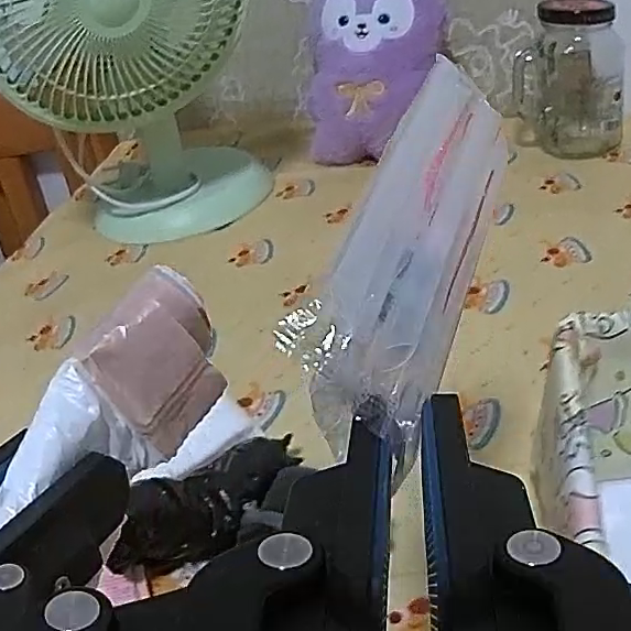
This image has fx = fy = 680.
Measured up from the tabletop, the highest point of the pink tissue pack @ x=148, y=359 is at 6.5 inches.
